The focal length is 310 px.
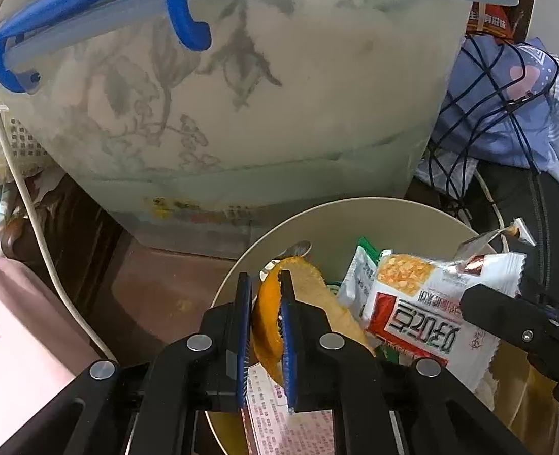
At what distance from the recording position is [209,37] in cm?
12.2

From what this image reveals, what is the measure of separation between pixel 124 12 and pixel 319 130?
0.138m

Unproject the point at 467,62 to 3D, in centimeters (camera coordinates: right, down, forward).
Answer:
(28.2, -23.5, 34.8)

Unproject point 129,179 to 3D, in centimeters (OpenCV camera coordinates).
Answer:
(-14.7, -4.5, 27.7)

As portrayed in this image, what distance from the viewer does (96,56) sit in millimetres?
155

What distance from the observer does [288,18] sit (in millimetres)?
129

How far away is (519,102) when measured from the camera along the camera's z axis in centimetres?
33.0

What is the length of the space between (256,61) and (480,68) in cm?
38.9

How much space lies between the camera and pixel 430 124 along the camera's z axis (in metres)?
0.203

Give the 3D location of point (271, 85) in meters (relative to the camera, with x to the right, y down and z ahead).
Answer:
(-0.004, -0.082, 0.167)

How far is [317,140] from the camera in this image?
0.671 ft

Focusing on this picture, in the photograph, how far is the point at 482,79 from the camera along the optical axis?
1.131 feet

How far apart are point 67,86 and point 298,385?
243 mm

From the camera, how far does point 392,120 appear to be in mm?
189

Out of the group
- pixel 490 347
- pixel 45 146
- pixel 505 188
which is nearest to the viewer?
pixel 490 347

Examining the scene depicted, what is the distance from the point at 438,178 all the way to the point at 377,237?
0.916 ft

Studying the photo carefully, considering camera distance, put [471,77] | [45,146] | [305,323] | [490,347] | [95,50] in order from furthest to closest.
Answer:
1. [471,77]
2. [45,146]
3. [95,50]
4. [490,347]
5. [305,323]

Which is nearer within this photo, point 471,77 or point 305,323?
point 305,323

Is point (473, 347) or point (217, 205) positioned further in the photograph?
point (217, 205)

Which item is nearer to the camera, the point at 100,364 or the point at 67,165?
the point at 100,364

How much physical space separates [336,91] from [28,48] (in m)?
0.187

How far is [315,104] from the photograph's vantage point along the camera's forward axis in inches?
6.99

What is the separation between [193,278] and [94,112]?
11.25 inches
